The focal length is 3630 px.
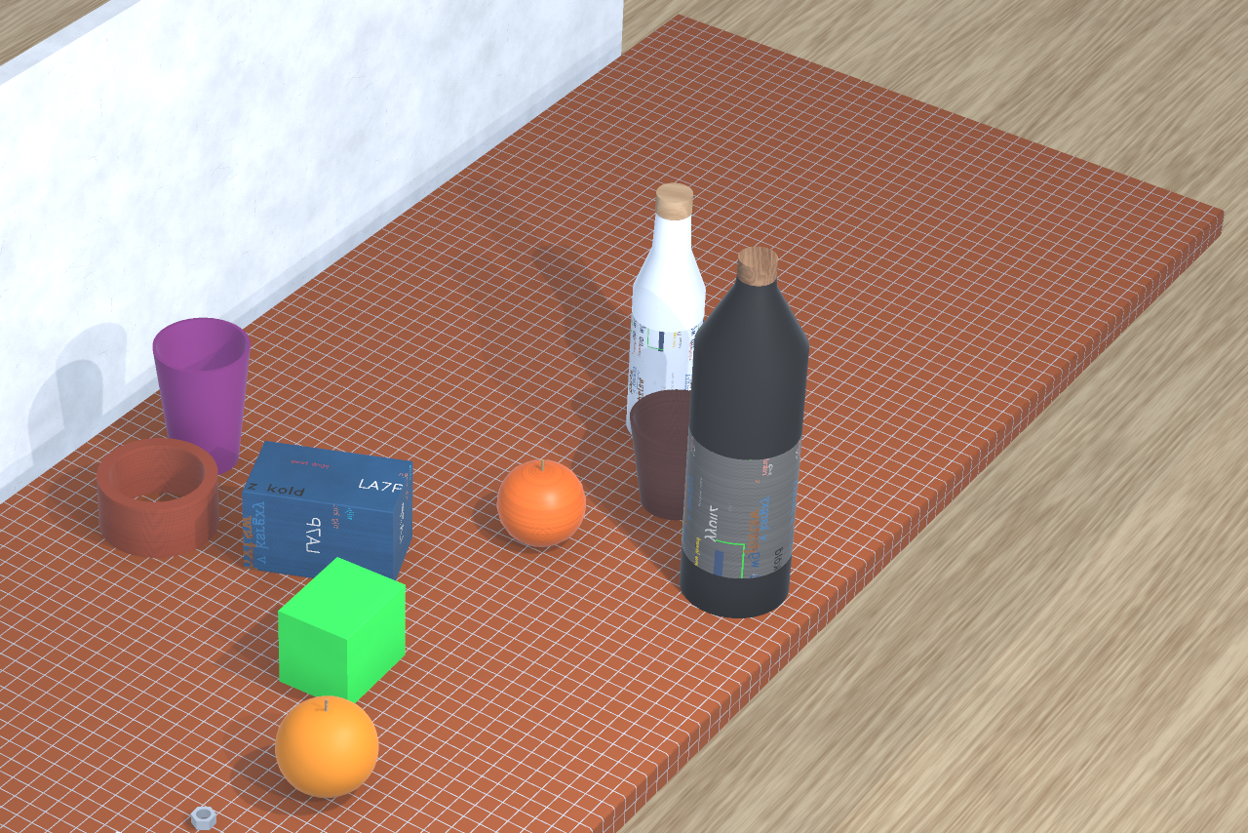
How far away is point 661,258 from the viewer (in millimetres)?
2955

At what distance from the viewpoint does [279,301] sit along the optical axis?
333.6 cm

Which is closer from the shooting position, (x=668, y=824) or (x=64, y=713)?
(x=64, y=713)

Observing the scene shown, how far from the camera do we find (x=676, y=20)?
11.911 ft

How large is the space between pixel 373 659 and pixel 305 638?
59 millimetres

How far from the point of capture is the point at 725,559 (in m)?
2.829

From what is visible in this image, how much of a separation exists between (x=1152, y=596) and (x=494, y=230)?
991 mm

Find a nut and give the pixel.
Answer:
(202, 813)

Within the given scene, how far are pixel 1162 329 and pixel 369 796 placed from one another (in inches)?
74.71

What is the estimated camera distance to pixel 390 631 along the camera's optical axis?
2.772 metres

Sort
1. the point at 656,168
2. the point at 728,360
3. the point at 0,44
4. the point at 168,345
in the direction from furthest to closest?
the point at 0,44 → the point at 656,168 → the point at 168,345 → the point at 728,360

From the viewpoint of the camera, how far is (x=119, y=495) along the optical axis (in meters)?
2.881

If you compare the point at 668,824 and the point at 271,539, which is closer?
the point at 271,539

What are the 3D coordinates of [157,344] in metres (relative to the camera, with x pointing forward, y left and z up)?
(2.945, 0.378, 0.058)

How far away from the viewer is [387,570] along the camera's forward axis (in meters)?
2.862

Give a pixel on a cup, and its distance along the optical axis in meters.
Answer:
(204,384), 2.918 meters

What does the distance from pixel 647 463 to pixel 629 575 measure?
95 mm

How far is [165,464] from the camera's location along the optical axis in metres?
2.948

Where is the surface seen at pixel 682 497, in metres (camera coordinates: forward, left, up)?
(2.945, -0.048, -0.066)
